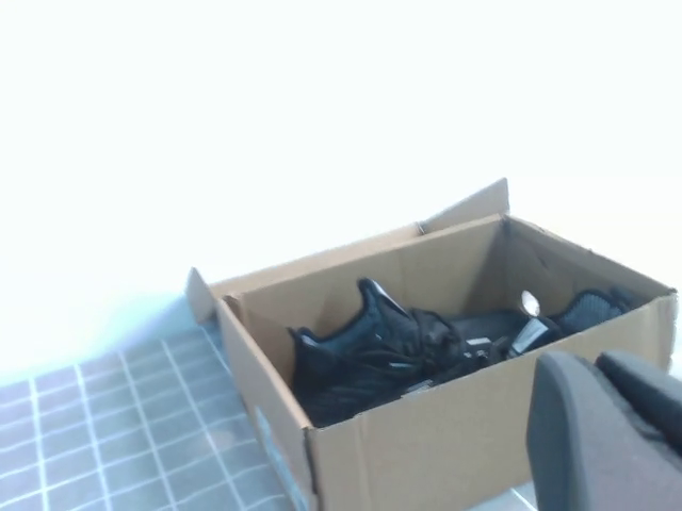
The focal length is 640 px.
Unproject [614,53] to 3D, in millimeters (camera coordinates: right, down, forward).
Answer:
(374, -293, 883)

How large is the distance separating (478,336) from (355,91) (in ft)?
1.09

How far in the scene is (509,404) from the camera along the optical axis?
0.47m

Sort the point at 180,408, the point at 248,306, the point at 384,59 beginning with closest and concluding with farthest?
the point at 248,306 → the point at 180,408 → the point at 384,59

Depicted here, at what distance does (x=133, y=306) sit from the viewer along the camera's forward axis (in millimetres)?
751

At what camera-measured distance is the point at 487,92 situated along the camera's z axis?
828 millimetres

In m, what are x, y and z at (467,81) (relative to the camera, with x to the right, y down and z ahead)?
(0.161, -0.235, 0.809)

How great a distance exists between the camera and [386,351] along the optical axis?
557 mm

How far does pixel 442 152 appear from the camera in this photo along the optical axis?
2.754ft

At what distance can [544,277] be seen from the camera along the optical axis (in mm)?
647

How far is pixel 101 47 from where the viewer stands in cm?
62.5

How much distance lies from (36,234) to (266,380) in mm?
349

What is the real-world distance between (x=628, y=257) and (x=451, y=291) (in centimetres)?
30.2

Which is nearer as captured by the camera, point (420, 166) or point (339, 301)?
point (339, 301)

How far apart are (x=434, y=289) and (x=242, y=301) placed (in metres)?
0.20

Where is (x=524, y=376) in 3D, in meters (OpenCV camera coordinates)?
(0.134, 0.077, 0.465)

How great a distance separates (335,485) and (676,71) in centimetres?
82.9

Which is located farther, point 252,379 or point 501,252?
point 501,252

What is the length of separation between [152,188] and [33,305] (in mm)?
179

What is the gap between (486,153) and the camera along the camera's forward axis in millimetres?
868

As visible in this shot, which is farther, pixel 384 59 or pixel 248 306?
pixel 384 59

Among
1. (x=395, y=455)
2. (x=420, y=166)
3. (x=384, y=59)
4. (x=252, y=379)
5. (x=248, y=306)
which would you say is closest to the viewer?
(x=395, y=455)

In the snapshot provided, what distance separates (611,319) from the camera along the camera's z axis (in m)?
0.53
